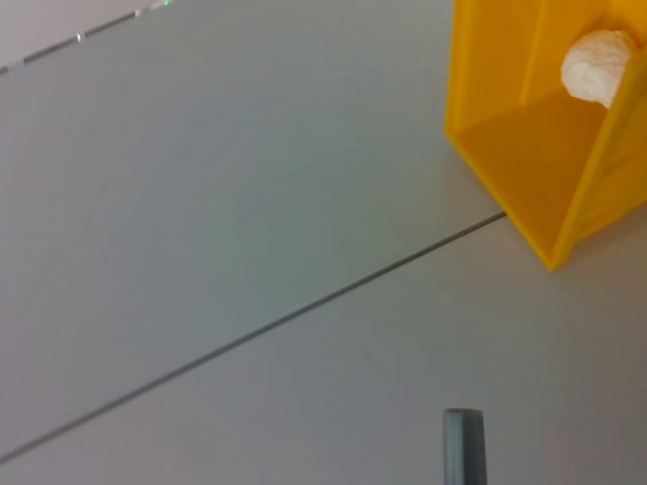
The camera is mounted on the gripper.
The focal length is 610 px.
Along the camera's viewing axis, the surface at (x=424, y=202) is 464 mm out.
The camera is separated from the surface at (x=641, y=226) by 421 mm.
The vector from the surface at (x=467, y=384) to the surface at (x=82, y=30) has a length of 528 mm.
